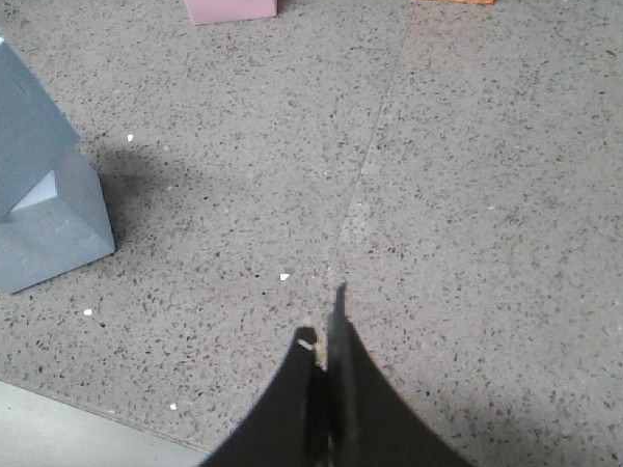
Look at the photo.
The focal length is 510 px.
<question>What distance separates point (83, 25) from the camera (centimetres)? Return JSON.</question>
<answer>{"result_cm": 37.9}</answer>
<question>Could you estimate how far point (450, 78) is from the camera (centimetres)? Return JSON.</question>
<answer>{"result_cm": 31.1}</answer>
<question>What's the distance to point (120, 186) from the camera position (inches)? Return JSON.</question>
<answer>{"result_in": 11.9}</answer>
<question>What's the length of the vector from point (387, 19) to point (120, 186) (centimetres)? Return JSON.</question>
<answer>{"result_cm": 20.4}</answer>
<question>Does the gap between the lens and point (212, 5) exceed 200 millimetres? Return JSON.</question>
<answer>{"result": true}</answer>
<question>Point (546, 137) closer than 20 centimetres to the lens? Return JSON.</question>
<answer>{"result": false}</answer>
